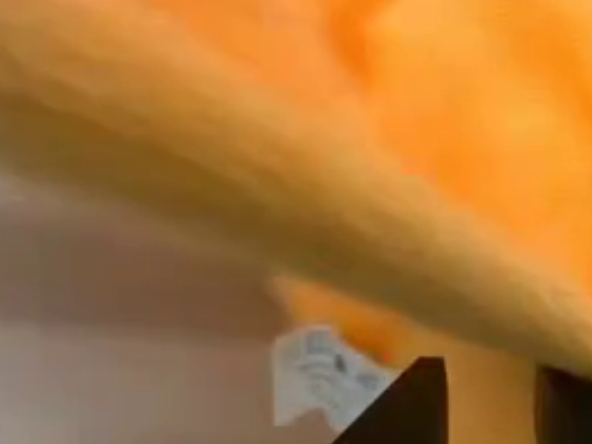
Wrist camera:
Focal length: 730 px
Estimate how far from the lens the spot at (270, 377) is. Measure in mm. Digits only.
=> 196
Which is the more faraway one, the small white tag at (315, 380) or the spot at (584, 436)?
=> small white tag at (315, 380)
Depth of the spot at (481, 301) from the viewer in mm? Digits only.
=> 92
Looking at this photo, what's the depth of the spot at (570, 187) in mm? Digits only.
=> 208
